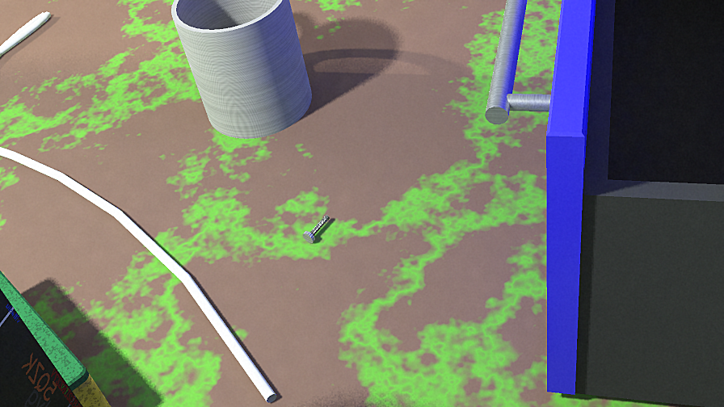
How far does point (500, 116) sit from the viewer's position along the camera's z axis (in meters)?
0.408

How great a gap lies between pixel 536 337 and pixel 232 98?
236mm

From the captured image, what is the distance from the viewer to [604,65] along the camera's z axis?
0.348 meters

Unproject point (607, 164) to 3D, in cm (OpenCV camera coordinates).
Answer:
(8.6, -1.4, 30.9)

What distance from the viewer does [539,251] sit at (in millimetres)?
455

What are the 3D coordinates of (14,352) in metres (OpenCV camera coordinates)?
(-0.106, 0.046, 0.269)

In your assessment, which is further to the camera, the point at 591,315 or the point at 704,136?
the point at 704,136

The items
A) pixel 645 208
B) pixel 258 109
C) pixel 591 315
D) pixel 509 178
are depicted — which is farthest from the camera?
pixel 258 109

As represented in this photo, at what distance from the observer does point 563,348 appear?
0.363 m

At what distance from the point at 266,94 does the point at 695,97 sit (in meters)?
0.252

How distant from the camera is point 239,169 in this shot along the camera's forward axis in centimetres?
53.6

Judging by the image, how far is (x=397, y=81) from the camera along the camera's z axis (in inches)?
22.57

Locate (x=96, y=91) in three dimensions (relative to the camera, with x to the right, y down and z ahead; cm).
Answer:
(-18.6, -7.9, 61.7)

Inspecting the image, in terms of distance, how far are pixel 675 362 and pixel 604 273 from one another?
61mm

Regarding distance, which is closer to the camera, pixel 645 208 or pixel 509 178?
pixel 645 208

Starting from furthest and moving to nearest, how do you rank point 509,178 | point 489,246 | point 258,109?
1. point 258,109
2. point 509,178
3. point 489,246

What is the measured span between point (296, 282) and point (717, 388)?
8.31 inches

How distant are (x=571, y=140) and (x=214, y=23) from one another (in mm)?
339

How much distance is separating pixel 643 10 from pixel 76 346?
40.5cm

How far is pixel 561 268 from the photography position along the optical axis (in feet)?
1.075

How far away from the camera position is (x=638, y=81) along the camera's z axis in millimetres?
525

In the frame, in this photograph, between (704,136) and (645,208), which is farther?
(704,136)

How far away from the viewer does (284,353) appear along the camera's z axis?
434 mm
